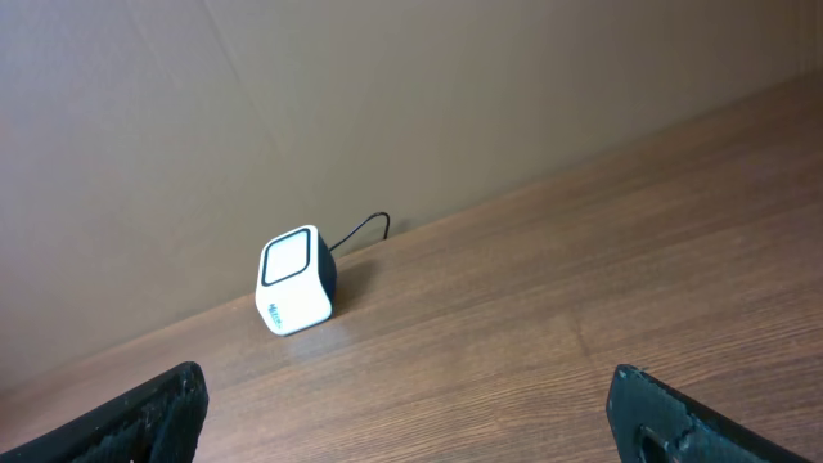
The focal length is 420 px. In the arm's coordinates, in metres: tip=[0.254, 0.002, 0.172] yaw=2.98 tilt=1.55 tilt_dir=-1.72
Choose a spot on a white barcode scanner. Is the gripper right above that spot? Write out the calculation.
White barcode scanner: pixel (298, 270)
Going straight down, the gripper lands: below the picture
Error right in the picture ≈ -0.204 m
Error up in the picture ≈ 0.369 m
Picture right, in the arm's axes = (cos(yaw), sin(yaw)) = (cos(2.98), sin(2.98)) = (-0.987, 0.161)
Picture up, in the arm's axes = (-sin(yaw), cos(yaw)) = (-0.161, -0.987)
Move = error right * picture right + error up * picture up = -0.204 * (-0.987, 0.161) + 0.369 * (-0.161, -0.987) = (0.142, -0.397) m
New position = tip + move = (0.254, 0.002) + (0.142, -0.397) = (0.396, -0.395) m
Distance to move = sqrt(0.142^2 + (-0.397)^2) = 0.422 m
Lined up (within 0.02 m)? 0.422 >= 0.02, so no
